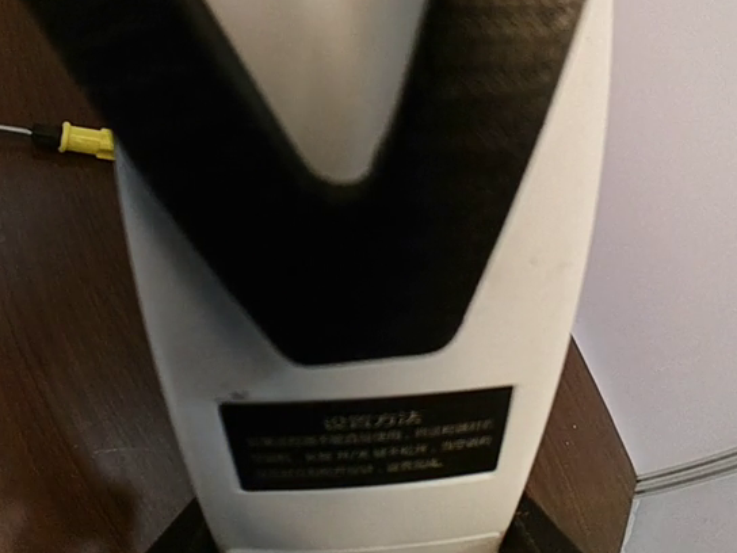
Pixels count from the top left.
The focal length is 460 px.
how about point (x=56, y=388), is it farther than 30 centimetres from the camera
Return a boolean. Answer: False
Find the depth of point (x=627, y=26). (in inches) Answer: Approximately 18.5 inches
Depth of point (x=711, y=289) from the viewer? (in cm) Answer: Approximately 51.8 centimetres
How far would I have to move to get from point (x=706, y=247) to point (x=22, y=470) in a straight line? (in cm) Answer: Approximately 72.2 centimetres
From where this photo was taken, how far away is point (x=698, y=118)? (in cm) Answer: Approximately 46.4 centimetres
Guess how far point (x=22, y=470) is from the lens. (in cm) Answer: Approximately 16.0 centimetres
